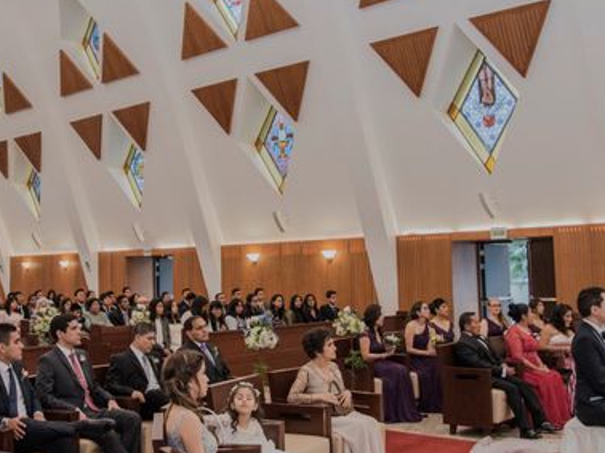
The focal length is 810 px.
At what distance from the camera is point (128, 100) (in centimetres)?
1611

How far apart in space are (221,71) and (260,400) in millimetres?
9908

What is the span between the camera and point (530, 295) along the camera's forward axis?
13930 millimetres

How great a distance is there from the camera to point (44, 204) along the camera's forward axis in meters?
19.7

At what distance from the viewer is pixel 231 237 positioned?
16638 millimetres

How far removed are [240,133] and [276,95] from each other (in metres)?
1.38

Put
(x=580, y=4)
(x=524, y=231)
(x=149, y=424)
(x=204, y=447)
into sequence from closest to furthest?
1. (x=204, y=447)
2. (x=149, y=424)
3. (x=580, y=4)
4. (x=524, y=231)

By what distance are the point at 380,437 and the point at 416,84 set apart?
7.75 m

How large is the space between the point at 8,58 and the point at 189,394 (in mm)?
15531

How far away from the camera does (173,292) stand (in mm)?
18538

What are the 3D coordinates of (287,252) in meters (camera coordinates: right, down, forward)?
(-0.31, 0.49, 15.77)

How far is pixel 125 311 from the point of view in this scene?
45.6 feet

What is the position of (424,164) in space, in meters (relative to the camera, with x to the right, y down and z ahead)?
(1.96, -1.01, 13.17)

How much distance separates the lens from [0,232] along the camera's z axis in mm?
21055

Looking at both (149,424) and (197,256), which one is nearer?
(149,424)

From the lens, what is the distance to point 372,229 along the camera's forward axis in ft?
46.6

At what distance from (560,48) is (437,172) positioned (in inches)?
113

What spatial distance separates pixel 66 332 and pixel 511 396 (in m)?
4.13

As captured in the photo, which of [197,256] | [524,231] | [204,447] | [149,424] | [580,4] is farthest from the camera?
[197,256]

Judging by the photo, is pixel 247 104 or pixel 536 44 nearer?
pixel 536 44

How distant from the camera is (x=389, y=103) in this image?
42.7 feet

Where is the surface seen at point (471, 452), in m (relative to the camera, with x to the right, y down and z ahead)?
(1.35, 1.81, 6.73)

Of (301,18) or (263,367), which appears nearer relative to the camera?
(263,367)
